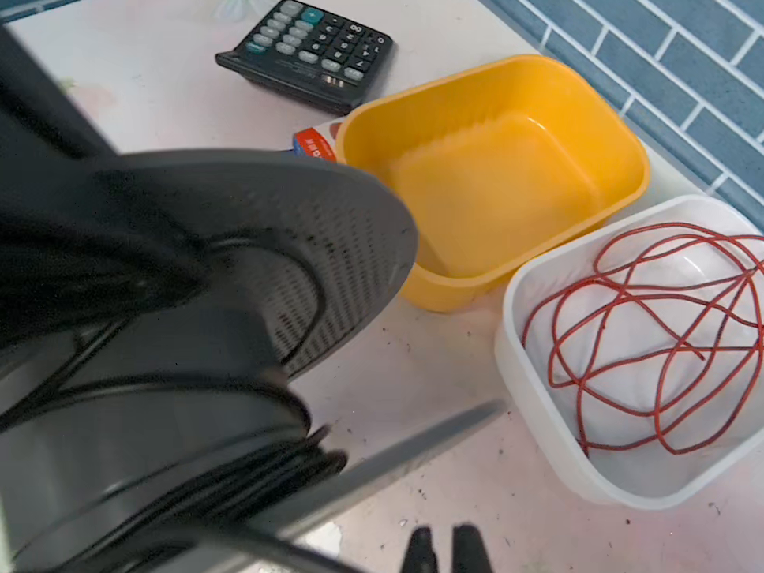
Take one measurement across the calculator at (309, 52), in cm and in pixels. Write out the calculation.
Real size ≈ 12.1 cm
Endpoints: (250, 30), (376, 79)
Size in pixels = √((376 − 250)² + (79 − 30)²) = 135 px
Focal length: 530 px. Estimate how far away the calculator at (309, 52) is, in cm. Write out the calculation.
Distance = focal length × real size ÷ size in pixels = 530 × 12.1 ÷ 135 = 47.5 cm
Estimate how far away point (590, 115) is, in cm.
48.3
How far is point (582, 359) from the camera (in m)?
0.412
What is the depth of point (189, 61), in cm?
48.3
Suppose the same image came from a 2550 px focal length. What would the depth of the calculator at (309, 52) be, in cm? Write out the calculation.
Distance = focal length × real size ÷ size in pixels = 2550 × 12.1 ÷ 135 = 228.6 cm
